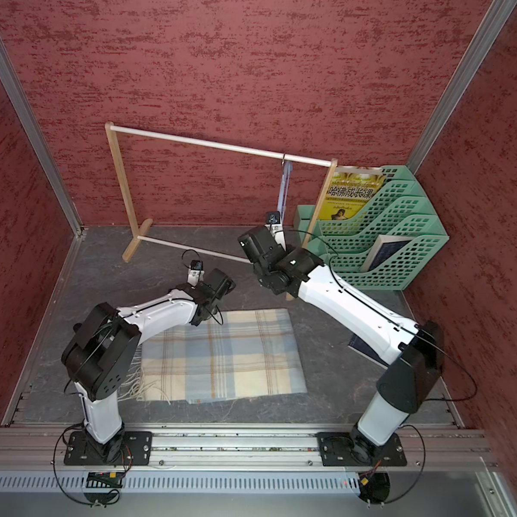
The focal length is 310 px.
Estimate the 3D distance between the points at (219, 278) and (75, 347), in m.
0.348
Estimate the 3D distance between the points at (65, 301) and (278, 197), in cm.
74.7
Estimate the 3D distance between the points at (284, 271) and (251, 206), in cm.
66.8
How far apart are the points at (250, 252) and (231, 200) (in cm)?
57.7
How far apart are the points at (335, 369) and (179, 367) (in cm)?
44.6
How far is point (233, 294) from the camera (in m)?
1.047
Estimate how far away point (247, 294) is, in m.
1.038
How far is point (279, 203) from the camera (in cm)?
78.0
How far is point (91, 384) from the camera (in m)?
0.475
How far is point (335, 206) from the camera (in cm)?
111.9
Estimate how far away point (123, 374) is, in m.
0.504
